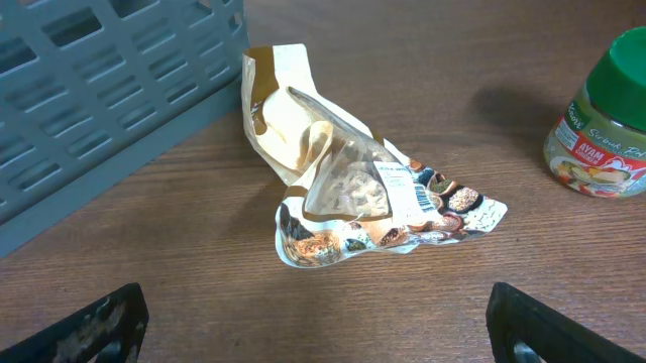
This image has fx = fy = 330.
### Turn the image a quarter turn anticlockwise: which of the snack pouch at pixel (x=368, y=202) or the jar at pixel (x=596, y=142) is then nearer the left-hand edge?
The jar

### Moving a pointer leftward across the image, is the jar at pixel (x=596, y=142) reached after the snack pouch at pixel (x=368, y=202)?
No

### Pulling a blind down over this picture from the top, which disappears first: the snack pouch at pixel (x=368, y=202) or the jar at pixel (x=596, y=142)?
The jar

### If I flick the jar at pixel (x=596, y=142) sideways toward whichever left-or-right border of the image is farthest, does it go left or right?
Left

